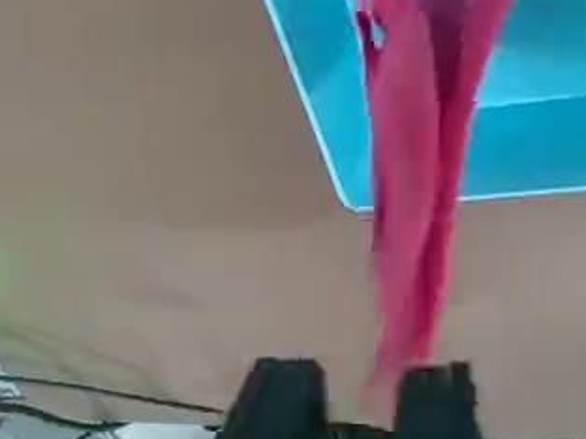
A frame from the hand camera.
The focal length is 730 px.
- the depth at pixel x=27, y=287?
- around 34.1 in
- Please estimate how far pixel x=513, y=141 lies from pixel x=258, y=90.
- around 8.4 in
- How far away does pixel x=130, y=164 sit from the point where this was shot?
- around 27.2 in
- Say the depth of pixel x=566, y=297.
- around 25.4 in
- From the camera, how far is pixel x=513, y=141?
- around 19.6 in
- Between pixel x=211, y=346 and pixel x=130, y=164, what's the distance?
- around 10.0 in
